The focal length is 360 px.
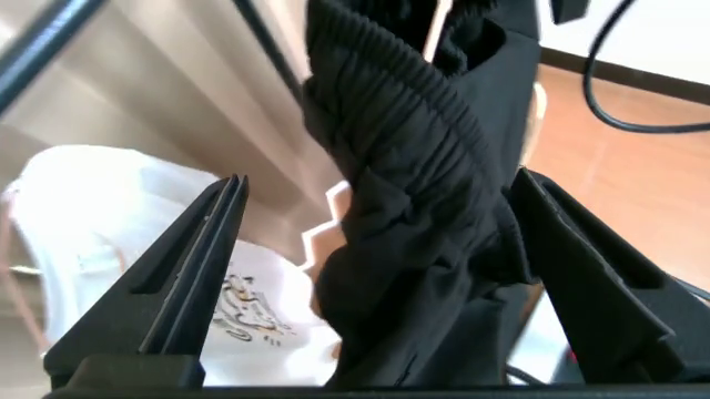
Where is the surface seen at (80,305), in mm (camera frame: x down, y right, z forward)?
(107, -272, 360)

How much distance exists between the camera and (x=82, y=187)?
404 millimetres

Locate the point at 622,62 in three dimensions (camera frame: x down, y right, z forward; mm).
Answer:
(-462, 917, 1230)

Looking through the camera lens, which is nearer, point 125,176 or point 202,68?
point 125,176

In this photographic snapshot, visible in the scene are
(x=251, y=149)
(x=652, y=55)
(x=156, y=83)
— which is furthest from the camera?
(x=652, y=55)

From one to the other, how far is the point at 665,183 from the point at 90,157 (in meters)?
1.570

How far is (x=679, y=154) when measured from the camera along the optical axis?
1232 millimetres

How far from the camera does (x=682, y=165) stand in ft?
4.000

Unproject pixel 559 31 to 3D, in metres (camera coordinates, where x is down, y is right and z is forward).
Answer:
(-0.580, 0.717, 1.257)

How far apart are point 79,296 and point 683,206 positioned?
1574mm

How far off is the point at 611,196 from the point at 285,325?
1.191 meters

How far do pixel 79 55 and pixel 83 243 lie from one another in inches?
12.17

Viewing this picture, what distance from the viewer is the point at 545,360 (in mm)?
896

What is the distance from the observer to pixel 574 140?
135.4cm

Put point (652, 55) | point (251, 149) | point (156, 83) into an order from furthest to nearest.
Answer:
point (652, 55) > point (251, 149) > point (156, 83)

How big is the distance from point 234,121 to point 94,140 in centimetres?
26.6

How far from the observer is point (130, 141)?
2.121 feet

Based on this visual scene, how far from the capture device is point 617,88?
1.329 metres

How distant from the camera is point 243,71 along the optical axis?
81.9cm

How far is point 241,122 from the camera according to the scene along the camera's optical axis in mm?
806

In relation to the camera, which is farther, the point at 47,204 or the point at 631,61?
the point at 631,61

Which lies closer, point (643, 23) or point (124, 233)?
point (124, 233)

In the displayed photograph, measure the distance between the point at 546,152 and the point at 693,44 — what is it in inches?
19.20
